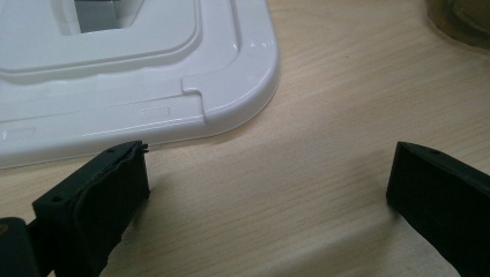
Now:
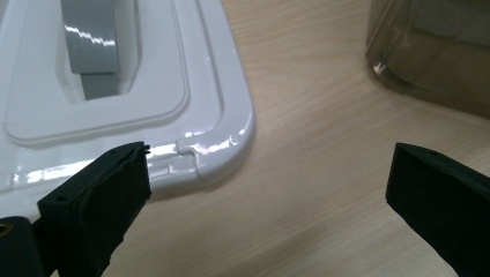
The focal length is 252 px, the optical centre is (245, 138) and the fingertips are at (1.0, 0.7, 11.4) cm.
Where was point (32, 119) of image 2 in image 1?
[19, 49]
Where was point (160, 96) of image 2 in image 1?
[166, 30]
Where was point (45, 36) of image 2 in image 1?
out of view
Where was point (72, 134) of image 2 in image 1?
[62, 67]
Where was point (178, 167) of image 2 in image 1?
[181, 111]
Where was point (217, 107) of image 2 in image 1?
[233, 46]
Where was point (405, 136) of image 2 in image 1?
[471, 93]
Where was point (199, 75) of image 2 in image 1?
[214, 12]
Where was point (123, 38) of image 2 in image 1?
out of view
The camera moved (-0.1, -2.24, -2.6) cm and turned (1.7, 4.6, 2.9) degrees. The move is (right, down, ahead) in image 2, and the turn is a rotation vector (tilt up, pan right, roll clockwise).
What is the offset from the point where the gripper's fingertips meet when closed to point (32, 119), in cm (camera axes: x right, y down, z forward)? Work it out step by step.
In image 1: (19, 49)
Lens distortion: small
Corrected for the turn = (19, 49) rotated by (-1.7, -4.6, -2.9) degrees = (-22, 63)
Parallax in y = 63 - 119 = -56 px
Pixels from centre = 63 - 138 = -75 px
Depth = (focal length × move down - pixels from centre × move ahead) / parallax = (252 × (-2.24) - (-75) × (-2.6)) / (-56) = (-564.48 - 195) / (-56) = -759.48 / (-56) = 13.6 cm
Right of the camera = (x - centre x) × depth / focal length = (32 - 245) × 13.6 / 252 = -11.5 cm
Down from the camera = (y - centre y) × depth / focal length = (119 - 138) × 13.6 / 252 = -1.0 cm
Offset = (right, down, depth) - fingertips = (-11.5, -1.0, 13.6) - (1.0, 0.7, 11.4) = (-12.5, -1.7, 2.2) cm
Between the fingers? no
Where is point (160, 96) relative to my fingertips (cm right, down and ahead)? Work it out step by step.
In image 1: (166, 30)
Lens distortion: small
Corrected for the turn = (166, 30) rotated by (-1.7, -4.6, -2.9) degrees = (139, 40)
Parallax in y = 40 - 96 = -56 px
Pixels from centre = 40 - 138 = -98 px
Depth = (focal length × move down - pixels from centre × move ahead) / parallax = (252 × (-2.24) - (-98) × (-2.6)) / (-56) = (-564.48 - 254.8) / (-56) = -819.28 / (-56) = 14.6 cm
Right of the camera = (x - centre x) × depth / focal length = (160 - 245) × 14.6 / 252 = -4.9 cm
Down from the camera = (y - centre y) × depth / focal length = (96 - 138) × 14.6 / 252 = -2.4 cm
Offset = (right, down, depth) - fingertips = (-4.9, -2.4, 14.6) - (1.0, 0.7, 11.4) = (-5.9, -3.1, 3.2) cm
Between the fingers? no
